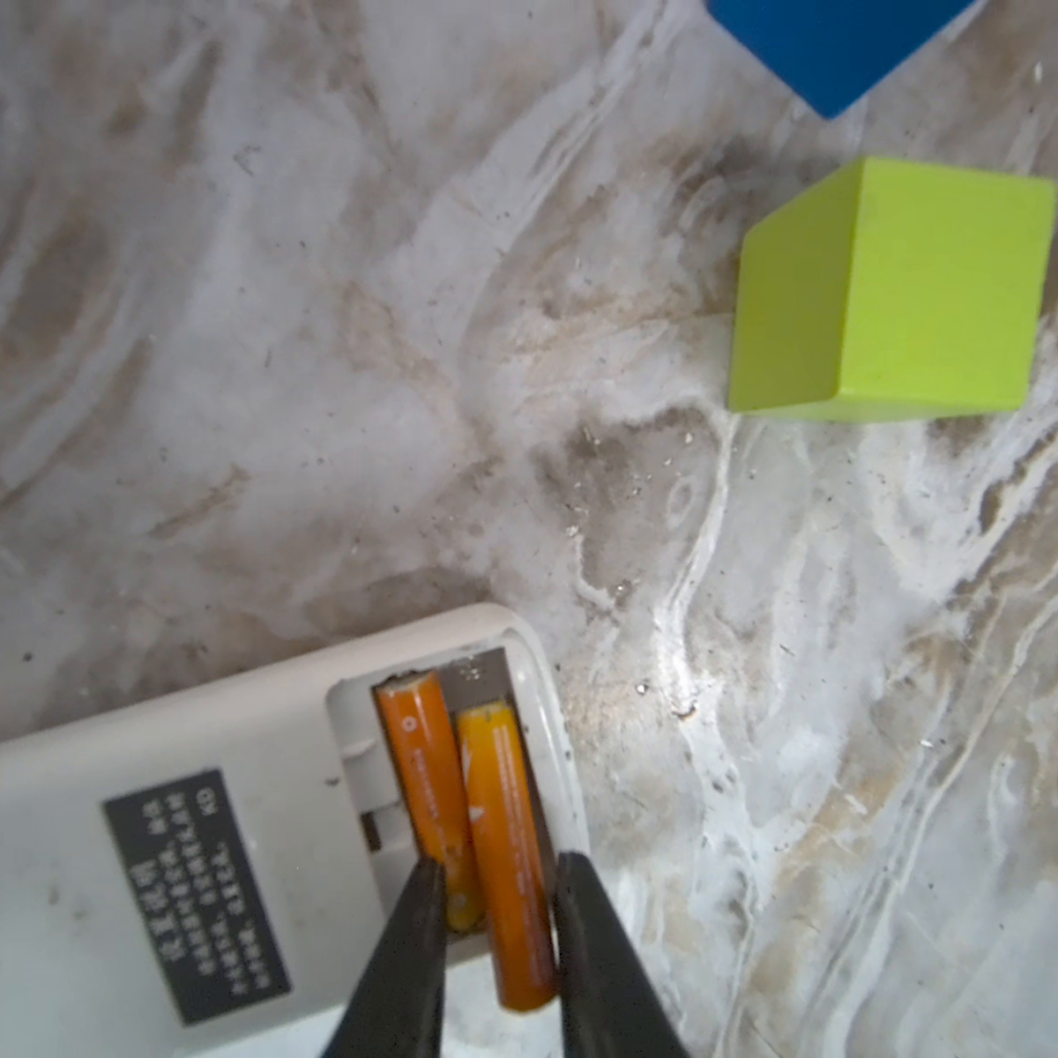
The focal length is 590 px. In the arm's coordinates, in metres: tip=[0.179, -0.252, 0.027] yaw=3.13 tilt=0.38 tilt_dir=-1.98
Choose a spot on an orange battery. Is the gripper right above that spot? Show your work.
Orange battery: at (496, 780)
Spot straight below the gripper: (494, 900)
Gap right in the picture ≈ 0.000 m
Gap up in the picture ≈ 0.018 m
Picture right, in the arm's axes = (cos(yaw), sin(yaw)) = (cos(3.13), sin(3.13)) = (-1.000, 0.012)
Picture up, in the arm's axes = (-sin(yaw), cos(yaw)) = (-0.012, -1.000)
Move = gap right × picture right + gap up × picture up = 0.000 × (-1.000, 0.012) + 0.018 × (-0.012, -1.000) = (0.000, -0.018) m
Goal = tip + move = (0.179, -0.252) + (0.000, -0.018) = (0.179, -0.270) m
Distance to move = √(0.000² + (-0.018)²) = 0.018 m
Lined up (within 0.02 m)? 0.018 < 0.02, so yes
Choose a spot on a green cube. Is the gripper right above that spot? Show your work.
Green cube: at (896, 270)
Spot straight below the gripper: (494, 900)
Gap right in the picture ≈ 0.053 m
Gap up in the picture ≈ 0.088 m
Picture right, in the arm's axes = (cos(yaw), sin(yaw)) = (cos(3.13), sin(3.13)) = (-1.000, 0.012)
Picture up, in the arm's axes = (-sin(yaw), cos(yaw)) = (-0.012, -1.000)
Move = gap right × picture right + gap up × picture up = 0.053 × (-1.000, 0.012) + 0.088 × (-0.012, -1.000) = (-0.054, -0.087) m
Goal = tip + move = (0.179, -0.252) + (-0.054, -0.087) = (0.125, -0.339) m
Distance to move = √((-0.054)² + (-0.087)²) = 0.102 m
Lined up (within 0.02 m)? 0.102 ≥ 0.02, so no
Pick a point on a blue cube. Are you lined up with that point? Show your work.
Blue cube: at (831, 46)
Spot straight below the gripper: (494, 900)
Gap right in the picture ≈ 0.055 m
Gap up in the picture ≈ 0.125 m
Picture right, in the arm's axes = (cos(yaw), sin(yaw)) = (cos(3.13), sin(3.13)) = (-1.000, 0.012)
Picture up, in the arm's axes = (-sin(yaw), cos(yaw)) = (-0.012, -1.000)
Move = gap right × picture right + gap up × picture up = 0.055 × (-1.000, 0.012) + 0.125 × (-0.012, -1.000) = (-0.057, -0.124) m
Goal = tip + move = (0.179, -0.252) + (-0.057, -0.124) = (0.122, -0.376) m
Distance to move = √((-0.057)² + (-0.124)²) = 0.136 m
Lined up (within 0.02 m)? 0.136 ≥ 0.02, so no
